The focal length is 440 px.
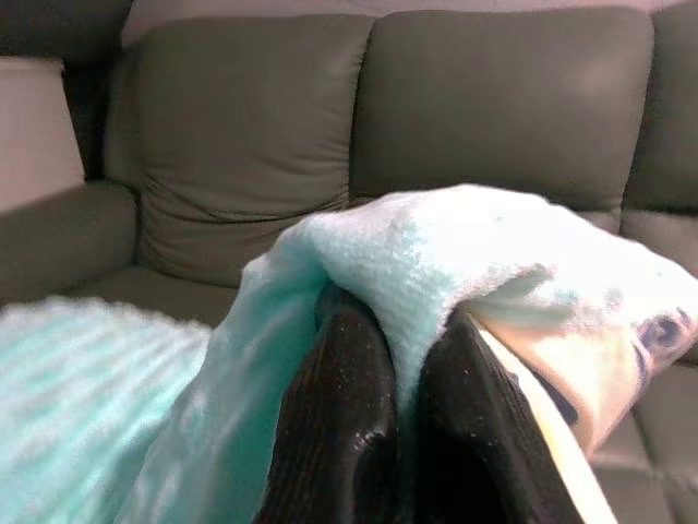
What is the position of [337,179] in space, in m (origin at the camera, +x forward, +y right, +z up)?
(1.003, -0.029, 0.178)

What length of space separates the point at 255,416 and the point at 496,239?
65 millimetres

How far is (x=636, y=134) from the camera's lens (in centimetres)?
84.2

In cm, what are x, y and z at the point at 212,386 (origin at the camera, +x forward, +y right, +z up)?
(11.4, -3.6, -3.4)

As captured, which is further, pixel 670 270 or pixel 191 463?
pixel 670 270

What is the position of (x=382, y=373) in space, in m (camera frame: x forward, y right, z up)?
(0.063, 0.005, -0.017)

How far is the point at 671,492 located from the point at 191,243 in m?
0.963

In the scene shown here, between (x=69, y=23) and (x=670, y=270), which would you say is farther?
(x=69, y=23)

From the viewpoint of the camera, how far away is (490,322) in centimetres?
9.6

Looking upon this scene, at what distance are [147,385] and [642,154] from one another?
967 millimetres

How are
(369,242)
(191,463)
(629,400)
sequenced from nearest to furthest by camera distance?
1. (369,242)
2. (191,463)
3. (629,400)

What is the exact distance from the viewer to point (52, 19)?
920mm

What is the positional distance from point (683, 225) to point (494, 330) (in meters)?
0.978

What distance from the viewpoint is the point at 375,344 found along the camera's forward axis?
0.219 feet

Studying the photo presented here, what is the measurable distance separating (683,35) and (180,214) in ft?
3.567

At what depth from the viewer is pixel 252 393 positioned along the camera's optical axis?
0.103m

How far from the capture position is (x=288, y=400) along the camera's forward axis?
0.063 meters

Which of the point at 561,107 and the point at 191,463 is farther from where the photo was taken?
the point at 561,107

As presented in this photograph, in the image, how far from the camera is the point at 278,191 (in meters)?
0.973

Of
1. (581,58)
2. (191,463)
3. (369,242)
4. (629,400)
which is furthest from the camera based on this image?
(581,58)

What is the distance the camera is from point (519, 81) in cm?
84.0

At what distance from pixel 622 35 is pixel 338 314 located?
1029mm

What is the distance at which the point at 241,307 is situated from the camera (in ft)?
0.393
